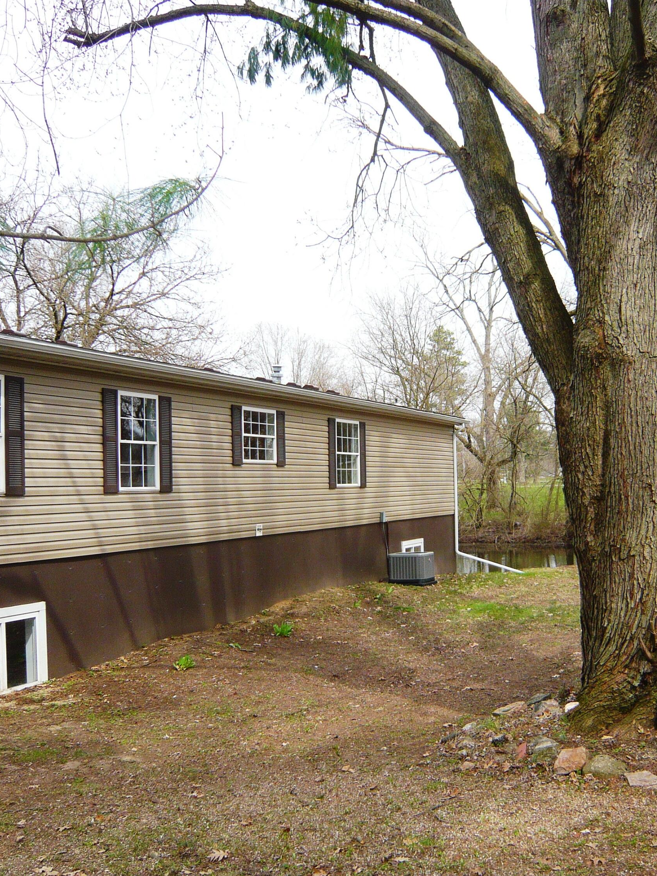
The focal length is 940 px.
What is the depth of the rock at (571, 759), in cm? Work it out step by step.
Edge pixels: (554, 761), (588, 761)
True span: about 19.6 cm
Apparent span = 588 - 554 = 34 px
Distance from the camera = focal length * true span / apparent span = 940 * 19.6 / 34 = 541.9 cm
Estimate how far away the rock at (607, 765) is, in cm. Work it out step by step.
Edge pixels: (587, 762), (625, 774)
True span: about 22.7 cm
Apparent span = sqrt((625 - 587)^2 + (774 - 762)^2) = 40 px
Distance from the camera = focal length * true span / apparent span = 940 * 22.7 / 40 = 533.5 cm
